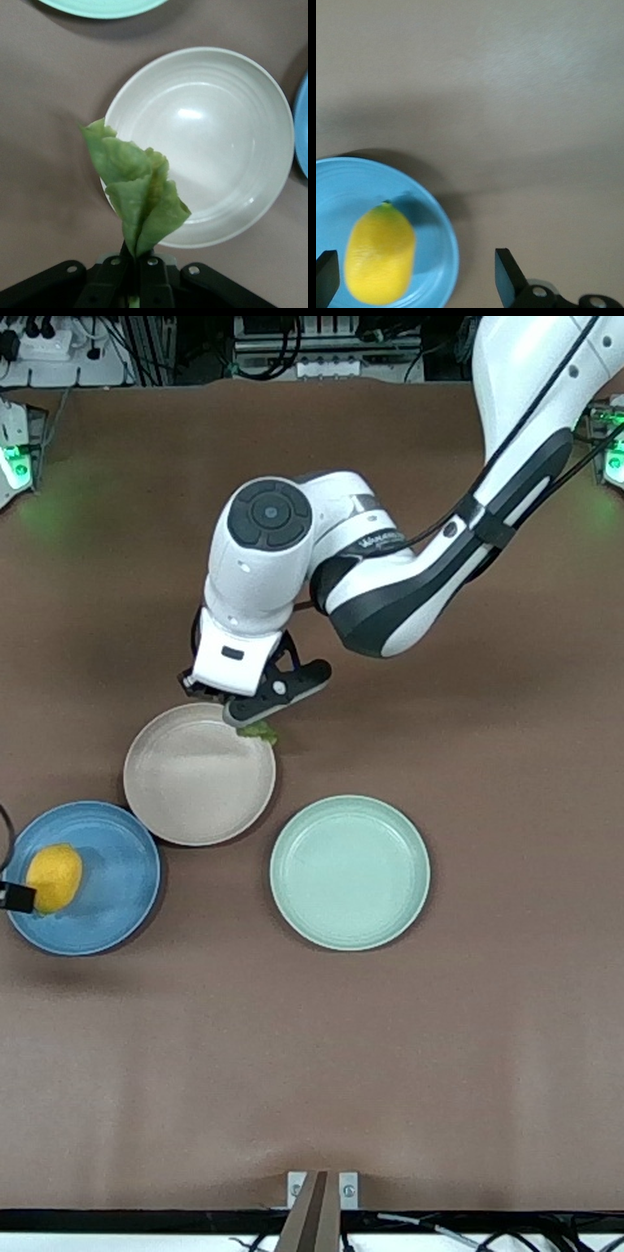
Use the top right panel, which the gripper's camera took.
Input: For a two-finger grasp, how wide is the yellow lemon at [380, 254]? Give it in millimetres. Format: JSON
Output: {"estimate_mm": 57}
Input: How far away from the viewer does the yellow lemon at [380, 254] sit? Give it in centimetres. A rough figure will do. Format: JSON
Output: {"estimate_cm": 21}
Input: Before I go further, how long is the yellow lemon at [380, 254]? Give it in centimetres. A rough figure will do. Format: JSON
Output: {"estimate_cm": 9}
